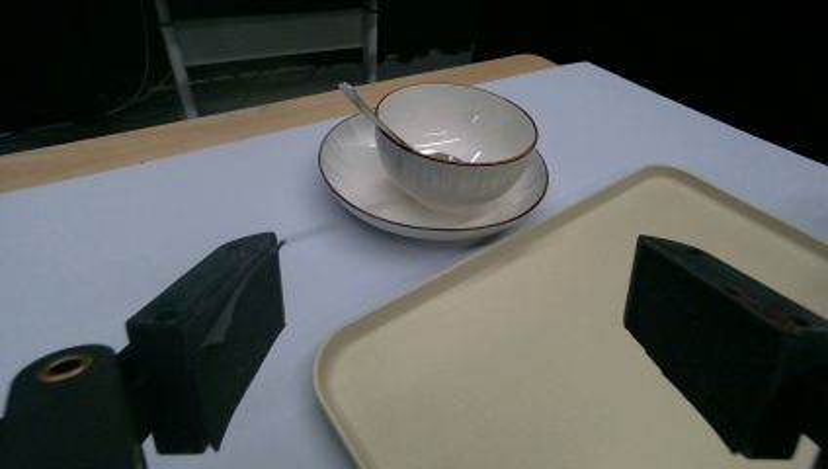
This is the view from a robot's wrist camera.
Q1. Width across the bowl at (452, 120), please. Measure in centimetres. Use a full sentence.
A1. To grasp the bowl at (452, 120), the gripper must open about 11.0 centimeters.

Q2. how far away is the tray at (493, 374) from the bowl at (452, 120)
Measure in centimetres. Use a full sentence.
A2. The actual distance between the bowl at (452, 120) and the tray at (493, 374) is close to 20.2 centimeters.

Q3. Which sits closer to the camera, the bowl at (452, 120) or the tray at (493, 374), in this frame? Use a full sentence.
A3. The nearer to the camera, of the bowl at (452, 120) and the tray at (493, 374), is the tray.

